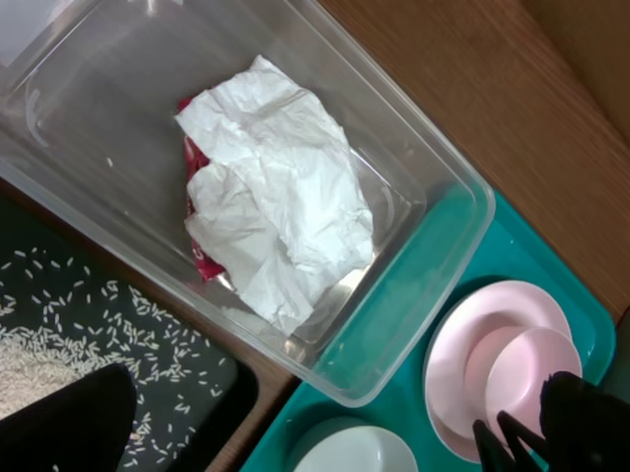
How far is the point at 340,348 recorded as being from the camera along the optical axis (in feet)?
1.23

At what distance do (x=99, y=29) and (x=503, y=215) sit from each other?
383 millimetres

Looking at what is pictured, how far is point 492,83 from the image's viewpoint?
0.42 m

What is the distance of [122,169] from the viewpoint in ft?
1.05

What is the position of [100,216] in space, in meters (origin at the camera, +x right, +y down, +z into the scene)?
(-0.154, -0.014, 0.315)

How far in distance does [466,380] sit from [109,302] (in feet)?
1.10

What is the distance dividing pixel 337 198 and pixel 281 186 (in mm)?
51

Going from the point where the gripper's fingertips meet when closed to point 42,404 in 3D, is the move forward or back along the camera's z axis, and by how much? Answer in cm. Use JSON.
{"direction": "back", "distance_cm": 2.1}

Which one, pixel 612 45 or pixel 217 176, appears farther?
pixel 612 45

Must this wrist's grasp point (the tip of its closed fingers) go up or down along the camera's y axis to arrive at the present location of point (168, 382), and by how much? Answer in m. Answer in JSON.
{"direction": "down", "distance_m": 0.080}

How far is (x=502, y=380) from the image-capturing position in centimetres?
43.4

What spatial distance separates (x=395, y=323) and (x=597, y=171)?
1.088 feet

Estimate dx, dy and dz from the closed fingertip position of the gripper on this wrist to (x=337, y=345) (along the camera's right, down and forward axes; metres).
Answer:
(0.016, 0.062, 0.279)

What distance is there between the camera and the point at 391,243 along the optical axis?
385mm

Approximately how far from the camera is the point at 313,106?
12.65 inches

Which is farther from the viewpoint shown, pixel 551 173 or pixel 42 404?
pixel 551 173

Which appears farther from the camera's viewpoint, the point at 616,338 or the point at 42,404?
the point at 616,338

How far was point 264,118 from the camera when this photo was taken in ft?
1.00

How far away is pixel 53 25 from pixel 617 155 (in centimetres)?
57.0

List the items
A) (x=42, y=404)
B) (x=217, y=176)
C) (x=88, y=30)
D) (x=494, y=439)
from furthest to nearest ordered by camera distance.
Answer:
(x=494, y=439), (x=88, y=30), (x=217, y=176), (x=42, y=404)

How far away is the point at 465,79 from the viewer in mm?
412

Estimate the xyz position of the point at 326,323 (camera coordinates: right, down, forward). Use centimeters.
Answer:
(1.0, 7.6, 37.1)

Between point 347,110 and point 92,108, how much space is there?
0.619 ft

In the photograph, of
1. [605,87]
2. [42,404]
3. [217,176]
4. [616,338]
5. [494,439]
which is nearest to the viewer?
[42,404]

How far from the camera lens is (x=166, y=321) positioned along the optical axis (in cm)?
33.6

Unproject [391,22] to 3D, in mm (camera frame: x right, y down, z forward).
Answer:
(71, -195, 386)

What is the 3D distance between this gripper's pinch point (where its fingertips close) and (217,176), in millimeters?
218
